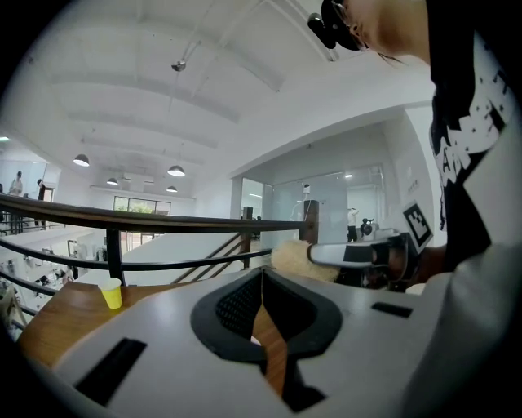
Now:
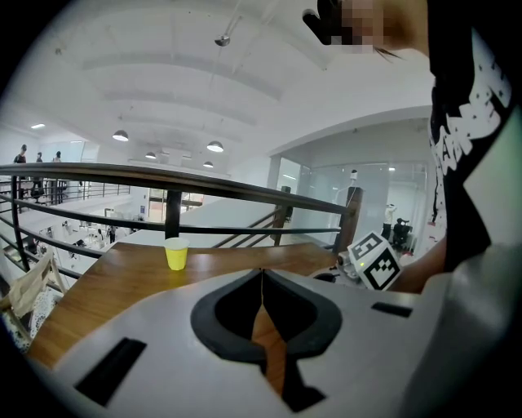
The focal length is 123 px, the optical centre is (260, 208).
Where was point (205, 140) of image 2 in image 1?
[166, 164]
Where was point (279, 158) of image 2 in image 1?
[241, 179]
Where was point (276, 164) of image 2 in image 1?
[239, 185]
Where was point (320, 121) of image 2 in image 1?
[273, 140]
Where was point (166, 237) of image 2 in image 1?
[111, 276]
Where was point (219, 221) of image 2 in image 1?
[181, 250]
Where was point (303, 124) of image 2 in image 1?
[259, 145]
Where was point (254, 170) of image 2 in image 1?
[217, 192]
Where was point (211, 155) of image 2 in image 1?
[174, 179]
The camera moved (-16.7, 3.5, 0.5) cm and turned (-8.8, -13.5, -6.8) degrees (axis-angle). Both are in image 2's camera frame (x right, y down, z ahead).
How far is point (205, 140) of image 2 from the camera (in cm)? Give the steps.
Match in image 1: (166, 164)
Lens distortion: too large to triangulate
Depth by eye ≈ 448.3 cm
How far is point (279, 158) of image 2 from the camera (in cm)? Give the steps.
Match in image 1: (241, 179)
Lens distortion: small
Without the rotation = (241, 179) rotated by (8.8, 13.5, 6.8) degrees = (275, 158)
Parallax in x = 275 - 279 = -4 px, too small to triangulate
Depth by eye ≈ 348.7 cm
